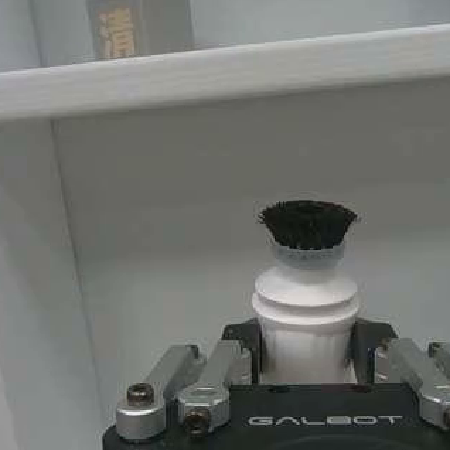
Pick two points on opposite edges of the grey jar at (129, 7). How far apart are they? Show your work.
Real span: about 4.3 cm
Edges: (88, 12), (188, 1)
Span in the image = sqrt((188 - 88)^2 + (12 - 1)^2) = 101 px
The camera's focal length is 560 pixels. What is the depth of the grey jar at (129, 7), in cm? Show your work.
Depth = focal length * real span / span in the image = 560 * 4.3 / 101 = 23.8 cm
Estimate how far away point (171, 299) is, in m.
0.301
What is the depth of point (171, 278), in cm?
29.9
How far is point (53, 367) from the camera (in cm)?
25.9
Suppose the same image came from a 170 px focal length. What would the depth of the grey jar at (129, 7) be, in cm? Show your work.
Depth = focal length * real span / span in the image = 170 * 4.3 / 101 = 7.2 cm
